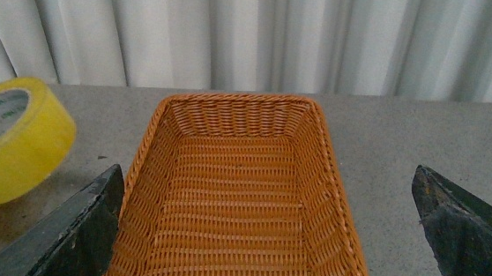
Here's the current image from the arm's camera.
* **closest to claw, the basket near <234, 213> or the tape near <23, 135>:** The tape.
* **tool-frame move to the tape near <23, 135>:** Left by 0.200 m / down by 0.122 m / forward by 0.181 m.
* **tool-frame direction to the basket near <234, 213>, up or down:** Down.
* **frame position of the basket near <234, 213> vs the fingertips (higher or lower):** Lower.
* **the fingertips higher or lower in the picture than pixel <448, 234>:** Higher.
